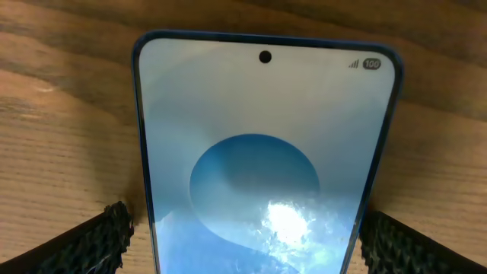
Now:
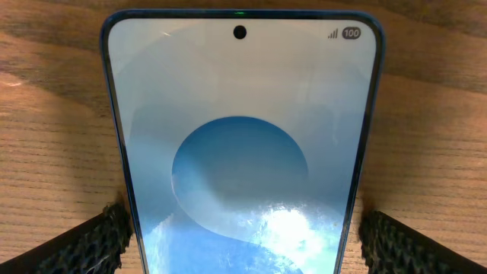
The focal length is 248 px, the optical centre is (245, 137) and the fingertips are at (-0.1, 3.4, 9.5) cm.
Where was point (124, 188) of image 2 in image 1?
[140, 191]
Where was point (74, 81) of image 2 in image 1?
[103, 90]
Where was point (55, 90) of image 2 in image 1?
[85, 97]
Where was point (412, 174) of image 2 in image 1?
[417, 196]
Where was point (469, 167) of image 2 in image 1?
[475, 192]
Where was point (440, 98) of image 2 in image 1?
[452, 126]
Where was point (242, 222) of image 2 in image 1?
[253, 231]
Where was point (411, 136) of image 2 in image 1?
[421, 160]
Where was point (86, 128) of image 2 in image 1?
[110, 134]
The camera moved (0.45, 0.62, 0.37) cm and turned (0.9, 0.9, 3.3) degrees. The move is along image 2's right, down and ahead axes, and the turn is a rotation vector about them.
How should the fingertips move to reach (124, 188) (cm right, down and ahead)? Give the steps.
Same point in image 1: (140, 191)
Lens distortion: small, but the point shifts too little to triangulate reliably
Depth ~ 9.1 cm
Right of the camera = (x - centre x) * depth / focal length = (124 - 245) * 9.1 / 248 = -4.4 cm
Down from the camera = (y - centre y) * depth / focal length = (188 - 137) * 9.1 / 248 = 1.9 cm
Offset = (right, down, depth) - fingertips = (-4.4, 1.9, 9.1) - (-0.1, 3.4, 9.5) = (-4.3, -1.5, -0.4) cm
Would closing now pinch that exact spot? maybe
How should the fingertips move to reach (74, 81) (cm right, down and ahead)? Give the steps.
Same point in image 1: (103, 90)
Lens distortion: small
Corrected for the turn = (103, 90) rotated by (-0.9, -0.9, -3.3) degrees = (96, 102)
Disparity in x = 96 - 74 = 22 px
Pixels from centre = 96 - 245 = -149 px
Depth = (focal length * move right - pixels from centre * move ahead) / disparity = (248 * 0.45 - (-149) * 0.37) / 22 = (111.6 - (-55.13)) / 22 = 166.73 / 22 = 7.6 cm
Right of the camera = (x - centre x) * depth / focal length = (74 - 245) * 7.6 / 248 = -5.2 cm
Down from the camera = (y - centre y) * depth / focal length = (81 - 137) * 7.6 / 248 = -1.7 cm
Offset = (right, down, depth) - fingertips = (-5.2, -1.7, 7.6) - (-0.1, 3.4, 9.5) = (-5.1, -5.1, -1.9) cm
Would closing now pinch that exact spot? no
